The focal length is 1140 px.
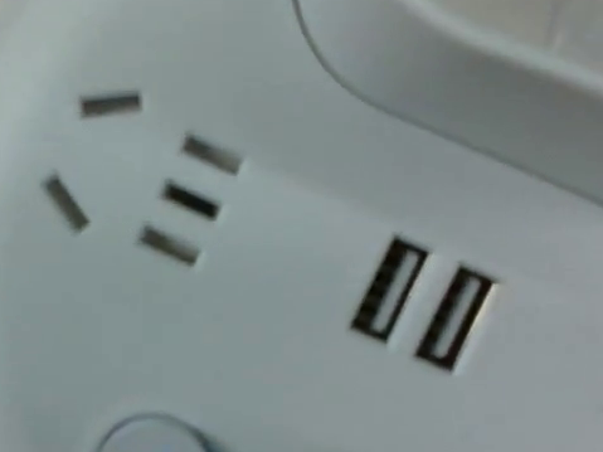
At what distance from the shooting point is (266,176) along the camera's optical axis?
140mm

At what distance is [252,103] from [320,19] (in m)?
0.012

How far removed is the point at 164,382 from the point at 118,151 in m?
0.029

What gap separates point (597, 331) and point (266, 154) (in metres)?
0.045

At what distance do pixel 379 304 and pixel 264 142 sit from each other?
2.4 centimetres

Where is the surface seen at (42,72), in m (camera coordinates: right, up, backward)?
(-0.032, 0.019, -0.139)

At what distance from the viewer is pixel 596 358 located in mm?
143

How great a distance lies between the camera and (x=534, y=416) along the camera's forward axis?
0.142m

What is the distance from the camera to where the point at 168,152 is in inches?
5.47

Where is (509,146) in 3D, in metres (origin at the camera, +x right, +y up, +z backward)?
(0.024, 0.009, -0.139)

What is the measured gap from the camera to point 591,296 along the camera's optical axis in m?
0.142

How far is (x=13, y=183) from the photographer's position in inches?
5.46

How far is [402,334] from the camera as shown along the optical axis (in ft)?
0.463

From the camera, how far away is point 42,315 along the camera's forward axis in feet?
0.456

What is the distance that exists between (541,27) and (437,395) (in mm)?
46

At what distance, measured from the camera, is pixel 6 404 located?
14.0 cm

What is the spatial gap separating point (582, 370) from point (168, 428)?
0.050 meters

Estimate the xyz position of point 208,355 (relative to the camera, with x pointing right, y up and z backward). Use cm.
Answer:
(-1.1, -1.6, -14.0)
